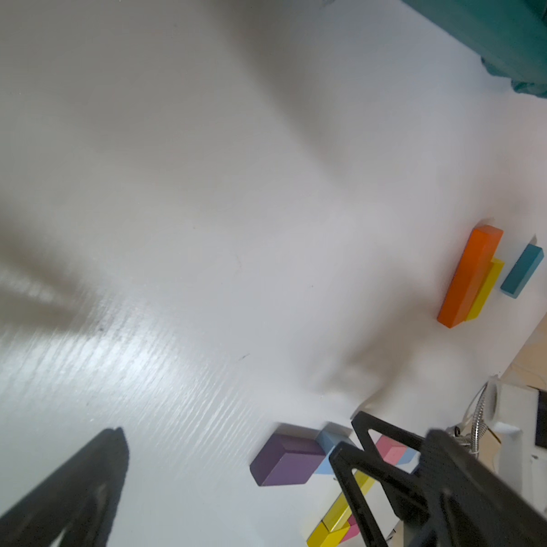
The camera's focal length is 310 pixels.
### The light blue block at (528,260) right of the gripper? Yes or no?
Yes

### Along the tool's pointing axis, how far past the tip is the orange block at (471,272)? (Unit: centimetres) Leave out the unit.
17.6

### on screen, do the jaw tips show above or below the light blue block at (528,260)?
Below

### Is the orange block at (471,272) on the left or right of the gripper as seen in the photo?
right

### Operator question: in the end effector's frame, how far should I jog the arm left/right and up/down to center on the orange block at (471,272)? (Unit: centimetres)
17.2 to the right, 3.2 down

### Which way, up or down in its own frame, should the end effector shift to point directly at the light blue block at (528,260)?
down

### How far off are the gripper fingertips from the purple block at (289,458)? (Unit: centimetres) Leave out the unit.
13.2

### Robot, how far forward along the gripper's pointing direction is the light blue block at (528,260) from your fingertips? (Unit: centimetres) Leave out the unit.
26.8

